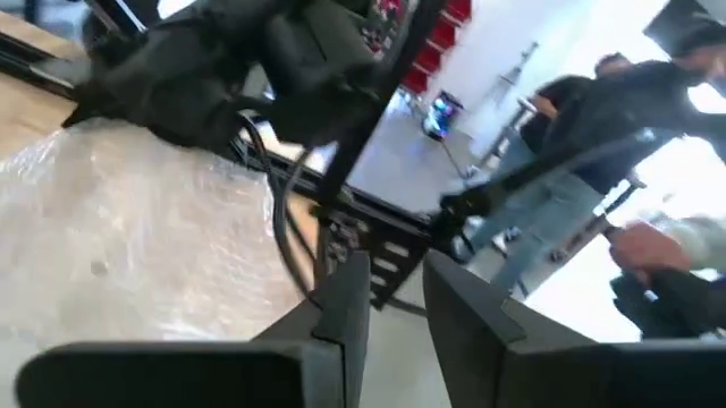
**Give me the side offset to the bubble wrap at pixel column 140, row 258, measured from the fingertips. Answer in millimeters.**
left: 246 millimeters

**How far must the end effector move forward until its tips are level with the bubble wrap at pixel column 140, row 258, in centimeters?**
24.1 centimeters

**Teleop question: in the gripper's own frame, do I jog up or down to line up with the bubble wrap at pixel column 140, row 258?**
down

